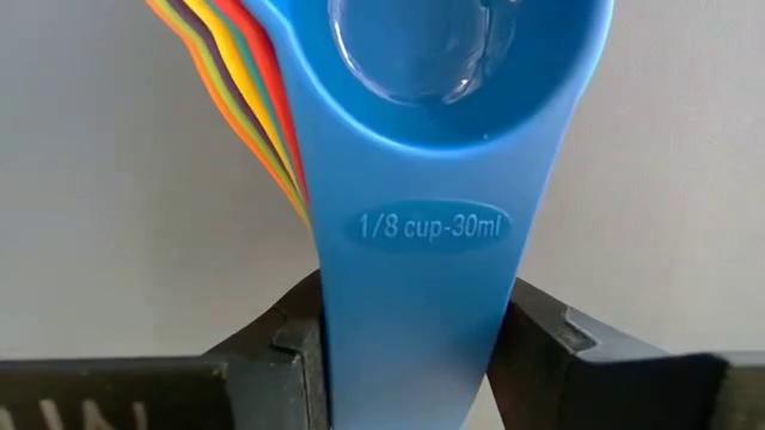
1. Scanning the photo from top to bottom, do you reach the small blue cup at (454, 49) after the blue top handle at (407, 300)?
No.
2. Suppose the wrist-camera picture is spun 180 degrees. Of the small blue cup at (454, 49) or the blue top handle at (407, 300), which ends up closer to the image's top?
The blue top handle.
